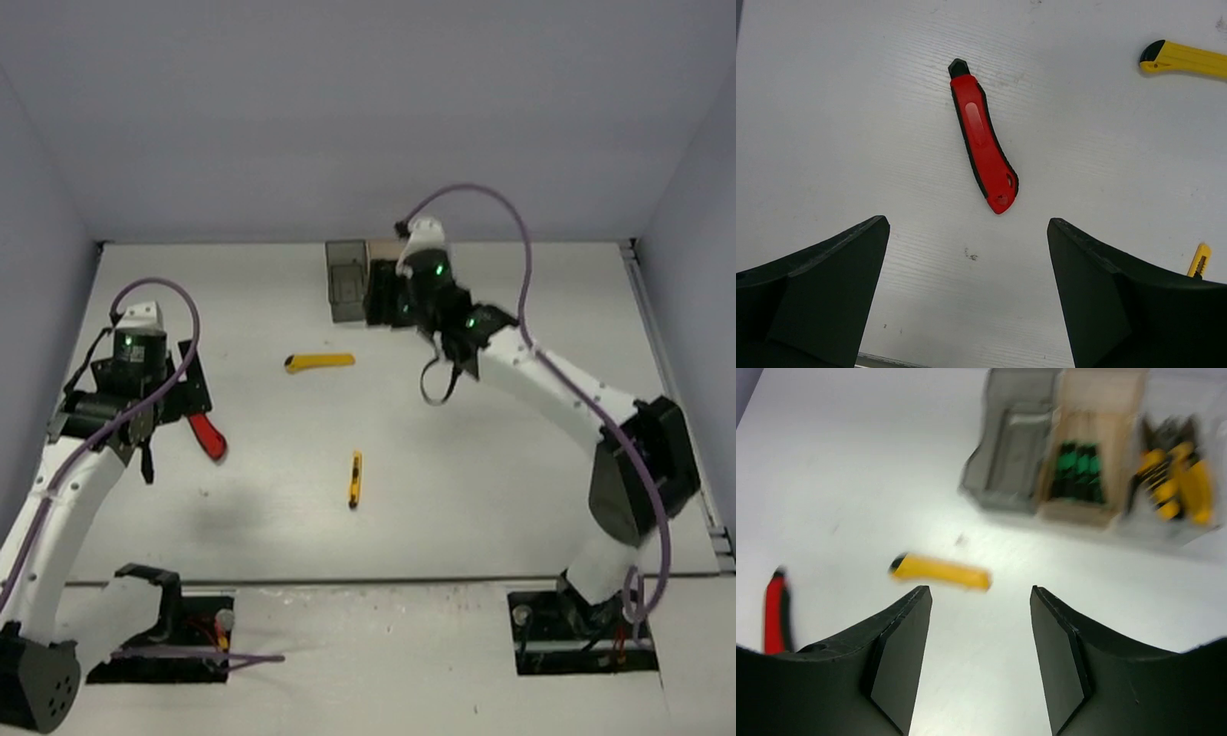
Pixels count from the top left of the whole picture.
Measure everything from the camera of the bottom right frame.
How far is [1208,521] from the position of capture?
0.840 ft

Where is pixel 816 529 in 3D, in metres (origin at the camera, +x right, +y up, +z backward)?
(-0.236, 0.031, -0.437)

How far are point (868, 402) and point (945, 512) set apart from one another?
0.239 meters

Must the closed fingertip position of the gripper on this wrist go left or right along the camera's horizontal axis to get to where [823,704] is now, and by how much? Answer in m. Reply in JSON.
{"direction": "left", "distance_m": 0.030}

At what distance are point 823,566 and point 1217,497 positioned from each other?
486mm

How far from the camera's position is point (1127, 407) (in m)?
0.348

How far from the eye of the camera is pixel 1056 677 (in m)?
0.097

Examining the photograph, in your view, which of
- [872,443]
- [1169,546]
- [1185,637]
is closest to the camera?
[1185,637]

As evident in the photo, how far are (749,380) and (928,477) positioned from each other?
0.463 m

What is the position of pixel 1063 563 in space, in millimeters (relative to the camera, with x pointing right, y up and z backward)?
(95, -15, -339)

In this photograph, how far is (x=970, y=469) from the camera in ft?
1.092

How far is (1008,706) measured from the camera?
0.318 m

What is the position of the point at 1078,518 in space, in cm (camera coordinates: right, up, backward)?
(10.8, 3.5, -32.6)

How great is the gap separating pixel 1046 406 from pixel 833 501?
1.070 ft

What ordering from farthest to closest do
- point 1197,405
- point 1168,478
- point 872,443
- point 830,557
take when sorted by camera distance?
point 872,443 → point 830,557 → point 1197,405 → point 1168,478

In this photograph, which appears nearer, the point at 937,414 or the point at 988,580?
the point at 988,580

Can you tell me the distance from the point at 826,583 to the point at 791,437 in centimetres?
26.8

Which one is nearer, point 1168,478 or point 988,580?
point 1168,478

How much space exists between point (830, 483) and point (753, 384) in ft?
1.076

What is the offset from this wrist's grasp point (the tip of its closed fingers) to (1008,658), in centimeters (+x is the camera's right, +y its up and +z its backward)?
(3.2, -9.7, -18.1)

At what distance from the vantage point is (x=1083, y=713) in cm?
7.0

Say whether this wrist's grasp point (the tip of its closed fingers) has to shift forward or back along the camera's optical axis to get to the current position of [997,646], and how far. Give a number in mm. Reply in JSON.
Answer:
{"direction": "forward", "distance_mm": 186}

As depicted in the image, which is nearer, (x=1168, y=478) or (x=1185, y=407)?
(x=1168, y=478)

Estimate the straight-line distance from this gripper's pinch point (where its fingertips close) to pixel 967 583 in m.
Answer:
0.207

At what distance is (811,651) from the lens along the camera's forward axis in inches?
2.74

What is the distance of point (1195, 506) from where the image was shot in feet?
0.871

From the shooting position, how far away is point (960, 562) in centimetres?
37.0
